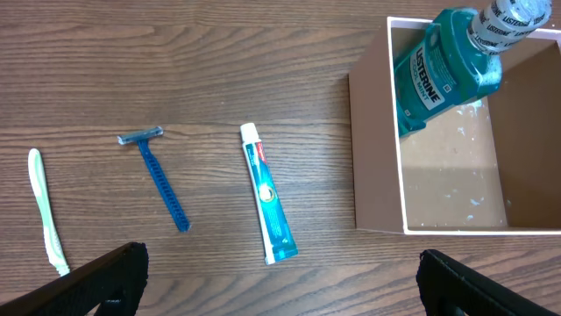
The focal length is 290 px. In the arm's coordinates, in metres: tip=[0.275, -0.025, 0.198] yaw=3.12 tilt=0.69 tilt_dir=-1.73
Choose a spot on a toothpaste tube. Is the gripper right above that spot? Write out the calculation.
Toothpaste tube: at (281, 249)
Spot straight below the gripper: (257, 235)
Error right in the image ≈ 0.024 m
Error up in the image ≈ -0.013 m
Image right, in the arm's axes = (cos(yaw), sin(yaw)) = (cos(3.12), sin(3.12)) = (-1.000, 0.022)
Image up, in the arm's axes = (-sin(yaw), cos(yaw)) = (-0.022, -1.000)
Move = error right · image right + error up · image up = 0.024 · (-1.000, 0.022) + (-0.013) · (-0.022, -1.000) = (-0.024, 0.014) m
Target = tip + move = (0.275, -0.025) + (-0.024, 0.014) = (0.251, -0.011) m
Length of the move = √((-0.024)² + 0.014²) = 0.028 m
Lined up (within 0.02 m)? 0.028 ≥ 0.02, so no
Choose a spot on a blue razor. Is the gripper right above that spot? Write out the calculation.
Blue razor: at (141, 136)
Spot straight below the gripper: (257, 235)
Error right in the image ≈ -0.121 m
Error up in the image ≈ 0.097 m
Image right, in the arm's axes = (cos(yaw), sin(yaw)) = (cos(3.12), sin(3.12)) = (-1.000, 0.022)
Image up, in the arm's axes = (-sin(yaw), cos(yaw)) = (-0.022, -1.000)
Move = error right · image right + error up · image up = -0.121 · (-1.000, 0.022) + 0.097 · (-0.022, -1.000) = (0.119, -0.100) m
Target = tip + move = (0.275, -0.025) + (0.119, -0.100) = (0.394, -0.125) m
Length of the move = √(0.119² + (-0.100)²) = 0.155 m
Lined up (within 0.02 m)? 0.155 ≥ 0.02, so no
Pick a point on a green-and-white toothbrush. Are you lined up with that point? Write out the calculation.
Green-and-white toothbrush: at (57, 260)
Spot straight below the gripper: (257, 235)
Error right in the image ≈ -0.188 m
Error up in the image ≈ -0.023 m
Image right, in the arm's axes = (cos(yaw), sin(yaw)) = (cos(3.12), sin(3.12)) = (-1.000, 0.022)
Image up, in the arm's axes = (-sin(yaw), cos(yaw)) = (-0.022, -1.000)
Move = error right · image right + error up · image up = -0.188 · (-1.000, 0.022) + (-0.023) · (-0.022, -1.000) = (0.189, 0.019) m
Target = tip + move = (0.275, -0.025) + (0.189, 0.019) = (0.464, -0.006) m
Length of the move = √(0.189² + 0.019²) = 0.190 m
Lined up (within 0.02 m)? 0.190 ≥ 0.02, so no
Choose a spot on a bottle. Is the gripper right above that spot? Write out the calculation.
Bottle: at (449, 73)
Spot straight below the gripper: (257, 235)
Error right in the image ≈ 0.143 m
Error up in the image ≈ 0.127 m
Image right, in the arm's axes = (cos(yaw), sin(yaw)) = (cos(3.12), sin(3.12)) = (-1.000, 0.022)
Image up, in the arm's axes = (-sin(yaw), cos(yaw)) = (-0.022, -1.000)
Move = error right · image right + error up · image up = 0.143 · (-1.000, 0.022) + 0.127 · (-0.022, -1.000) = (-0.146, -0.124) m
Target = tip + move = (0.275, -0.025) + (-0.146, -0.124) = (0.129, -0.149) m
Length of the move = √((-0.146)² + (-0.124)²) = 0.192 m
Lined up (within 0.02 m)? 0.192 ≥ 0.02, so no
